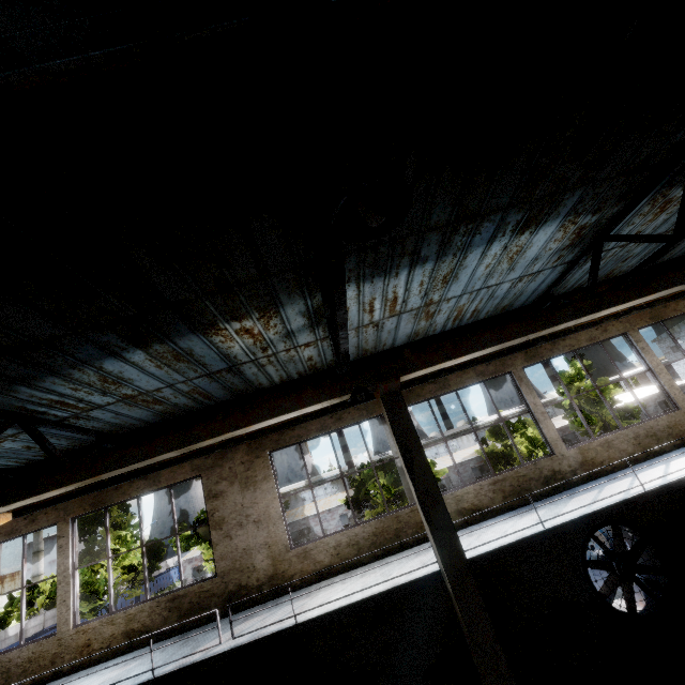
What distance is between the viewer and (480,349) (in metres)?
7.75

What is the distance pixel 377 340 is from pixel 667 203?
7691 mm

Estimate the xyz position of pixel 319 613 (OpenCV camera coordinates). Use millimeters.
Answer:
(-441, 5205, 6570)

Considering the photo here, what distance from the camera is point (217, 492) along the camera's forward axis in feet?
31.8

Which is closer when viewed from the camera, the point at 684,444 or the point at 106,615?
the point at 106,615

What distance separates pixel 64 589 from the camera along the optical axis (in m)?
8.95

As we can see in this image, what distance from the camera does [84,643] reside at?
851 centimetres

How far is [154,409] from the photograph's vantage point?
9.48 m

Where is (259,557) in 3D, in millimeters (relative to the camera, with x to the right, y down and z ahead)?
(-2195, 5678, 9062)

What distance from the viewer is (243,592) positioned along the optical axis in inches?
346

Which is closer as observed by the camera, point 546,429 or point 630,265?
point 546,429

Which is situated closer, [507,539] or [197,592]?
[507,539]

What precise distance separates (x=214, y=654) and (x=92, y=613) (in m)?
24.5

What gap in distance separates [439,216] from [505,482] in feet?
25.0

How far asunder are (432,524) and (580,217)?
7.12m

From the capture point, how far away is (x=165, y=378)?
8.03 m

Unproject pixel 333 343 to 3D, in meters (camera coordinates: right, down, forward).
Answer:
(-0.22, 0.01, 8.14)

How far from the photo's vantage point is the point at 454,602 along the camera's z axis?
621 centimetres

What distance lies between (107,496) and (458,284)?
1126 centimetres

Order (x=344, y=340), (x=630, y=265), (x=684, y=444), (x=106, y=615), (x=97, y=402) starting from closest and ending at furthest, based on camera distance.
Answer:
(x=344, y=340) → (x=97, y=402) → (x=106, y=615) → (x=684, y=444) → (x=630, y=265)

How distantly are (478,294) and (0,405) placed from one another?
11.2m

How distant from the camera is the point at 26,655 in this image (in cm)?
846

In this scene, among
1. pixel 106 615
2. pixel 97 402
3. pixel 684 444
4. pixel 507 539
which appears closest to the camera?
pixel 507 539
